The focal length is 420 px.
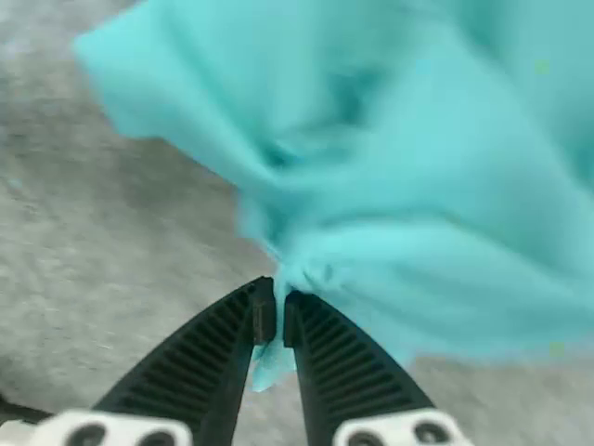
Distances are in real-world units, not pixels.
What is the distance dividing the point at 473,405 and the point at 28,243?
0.773 ft

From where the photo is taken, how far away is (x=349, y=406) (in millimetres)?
85

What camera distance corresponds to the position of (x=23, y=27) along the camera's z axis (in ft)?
0.485

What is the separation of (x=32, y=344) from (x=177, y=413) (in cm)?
17.8

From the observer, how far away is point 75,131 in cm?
16.4

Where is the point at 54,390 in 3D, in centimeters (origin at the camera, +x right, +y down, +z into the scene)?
(-13.7, 9.1, 22.8)

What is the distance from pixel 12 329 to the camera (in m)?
0.209

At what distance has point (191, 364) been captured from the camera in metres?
0.092

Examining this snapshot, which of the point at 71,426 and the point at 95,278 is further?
the point at 95,278

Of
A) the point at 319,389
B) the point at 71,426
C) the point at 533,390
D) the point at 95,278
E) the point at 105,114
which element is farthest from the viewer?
the point at 533,390

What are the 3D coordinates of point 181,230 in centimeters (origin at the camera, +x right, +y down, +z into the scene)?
(-5.4, 0.3, 18.3)

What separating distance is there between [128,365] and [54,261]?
0.067m

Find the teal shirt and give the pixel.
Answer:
(419, 185)

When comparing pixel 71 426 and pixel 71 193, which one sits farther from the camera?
pixel 71 193

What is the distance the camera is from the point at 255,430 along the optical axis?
240 millimetres

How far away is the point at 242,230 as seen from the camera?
18.2cm

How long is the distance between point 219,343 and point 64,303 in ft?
0.452

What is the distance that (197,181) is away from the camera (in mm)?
173
